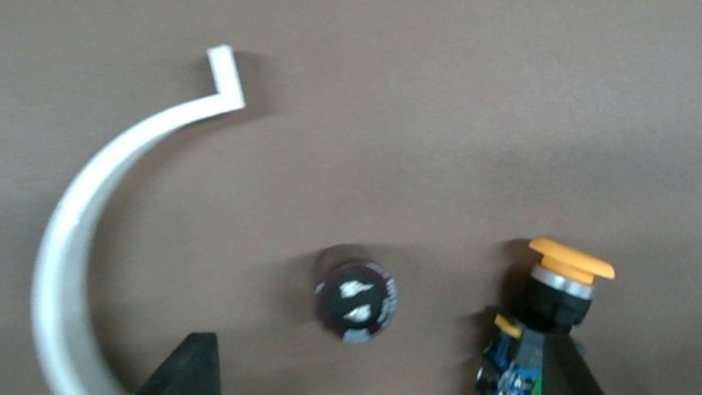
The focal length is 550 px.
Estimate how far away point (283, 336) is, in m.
0.236
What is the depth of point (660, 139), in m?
0.277
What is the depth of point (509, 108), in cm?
26.0
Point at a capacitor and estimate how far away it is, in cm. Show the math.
Position in the image: (357, 300)
Endpoints: (321, 322), (378, 265)
Apparent size = √((378 − 321)² + (322 − 265)²) = 81 px
Physical size ≈ 2.9 cm
Distance from the camera = focal length × physical size ÷ apparent size = 550 × 2.9 ÷ 81 = 19.7 cm
